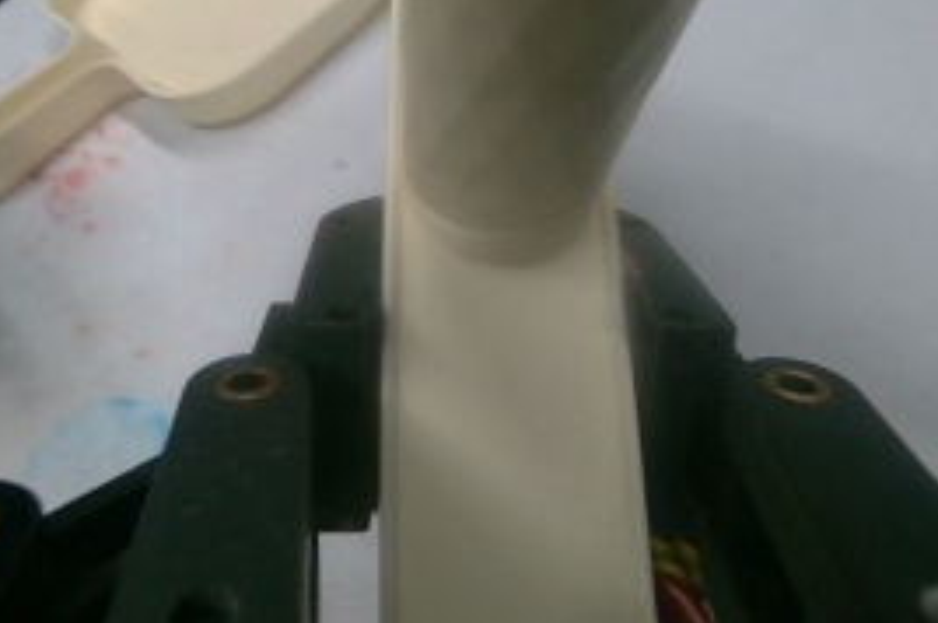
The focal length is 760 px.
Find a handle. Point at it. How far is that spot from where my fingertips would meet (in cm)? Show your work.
Where the fingertips would meet: pixel (478, 285), depth ~ 11.2 cm
Handle: pixel (1, 145), depth ~ 29.2 cm
Ahead = object depth - fingertip depth = 29.2 - 11.2 = 18.0 cm
Right of the fingertips ~ -17.0 cm
Down from the fingertips ~ -4.3 cm
Total distance = sqrt(ahead**2 + right**2 + down**2) = sqrt(18.0**2 + (-17.0)**2 + (-4.3)**2) = 25.1 cm
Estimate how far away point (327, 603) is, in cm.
16.5
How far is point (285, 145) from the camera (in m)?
0.263
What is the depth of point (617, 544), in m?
0.073
